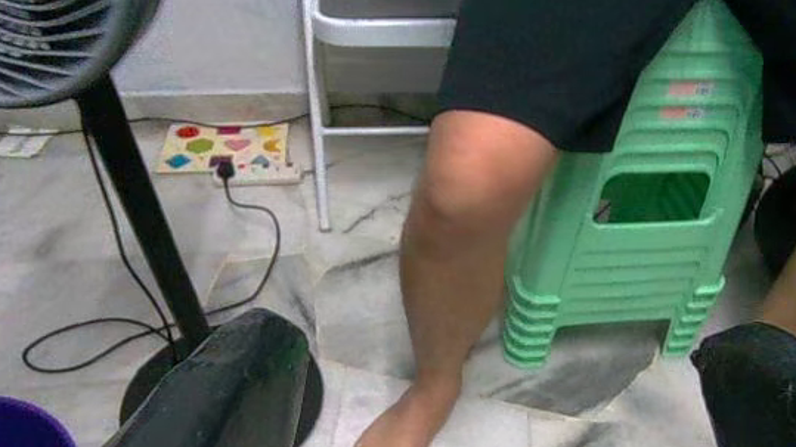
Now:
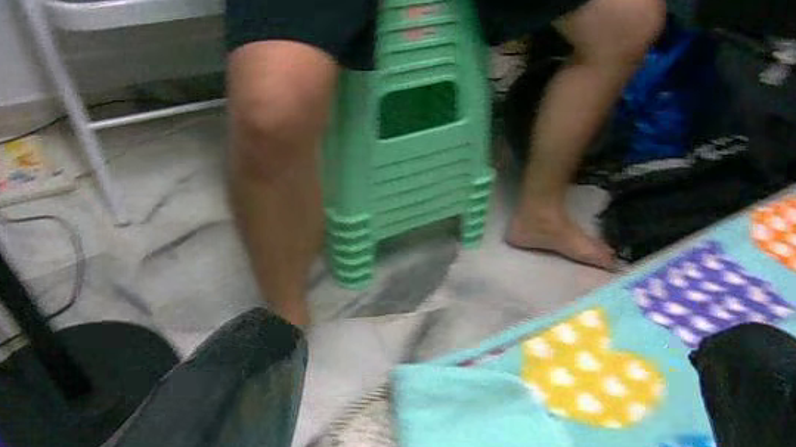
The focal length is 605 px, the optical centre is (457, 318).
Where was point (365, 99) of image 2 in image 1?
[590, 177]
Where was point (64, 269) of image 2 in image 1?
[260, 260]
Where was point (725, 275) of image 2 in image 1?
out of view
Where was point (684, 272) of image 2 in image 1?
out of view
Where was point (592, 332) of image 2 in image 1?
out of view
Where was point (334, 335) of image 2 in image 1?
[482, 416]
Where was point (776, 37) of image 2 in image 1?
out of view
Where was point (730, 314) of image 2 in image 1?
out of view
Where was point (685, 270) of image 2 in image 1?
out of view
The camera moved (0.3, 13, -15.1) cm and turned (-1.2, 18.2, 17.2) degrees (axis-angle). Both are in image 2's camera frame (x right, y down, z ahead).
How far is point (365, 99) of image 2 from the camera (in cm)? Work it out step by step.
Match in image 1: (590, 177)
Lens distortion: small
With the camera's turn undone = (590, 177) rotated by (1.2, -18.2, -17.2) degrees = (349, 161)
Disparity in y = 161 - 99 = 62 px
Pixels from centre = 161 - 318 = -157 px
Depth = (focal length × move down - pixels from centre × move ahead) / disparity = (605 × 13 - (-157) × (-15.1)) / 62 = (7865 - 2370.7) / 62 = 5494.3 / 62 = 88.6 cm
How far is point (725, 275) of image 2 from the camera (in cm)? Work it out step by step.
Match in image 1: out of view, so can't triangulate
Depth by eye ≈ 59.4 cm
